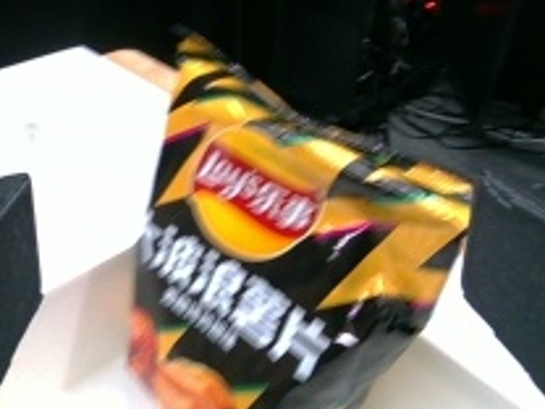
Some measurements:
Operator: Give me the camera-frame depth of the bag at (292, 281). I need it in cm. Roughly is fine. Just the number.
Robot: 24
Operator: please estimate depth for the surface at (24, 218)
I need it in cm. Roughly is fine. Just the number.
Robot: 9
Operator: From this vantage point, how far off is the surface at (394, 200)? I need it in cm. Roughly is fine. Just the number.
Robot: 21
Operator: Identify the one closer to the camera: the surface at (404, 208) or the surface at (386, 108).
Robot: surface at (404, 208)
